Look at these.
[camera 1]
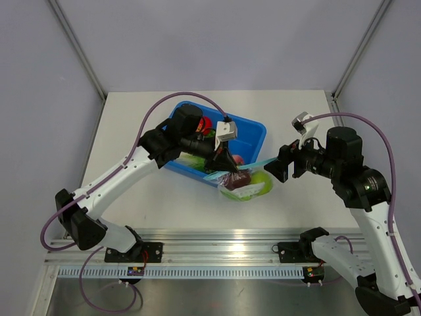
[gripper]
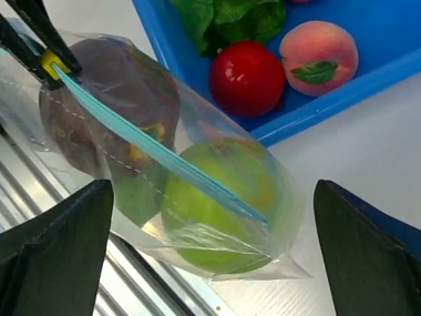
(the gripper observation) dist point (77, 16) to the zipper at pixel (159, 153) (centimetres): 46.8
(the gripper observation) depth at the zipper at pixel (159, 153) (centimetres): 17.0
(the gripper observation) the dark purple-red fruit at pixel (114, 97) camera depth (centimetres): 20.6
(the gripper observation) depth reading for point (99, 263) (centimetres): 12.9
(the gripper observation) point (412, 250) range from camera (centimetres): 8.5
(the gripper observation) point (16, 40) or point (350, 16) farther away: point (350, 16)
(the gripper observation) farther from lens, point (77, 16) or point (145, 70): point (77, 16)
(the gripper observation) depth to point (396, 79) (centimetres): 32.9
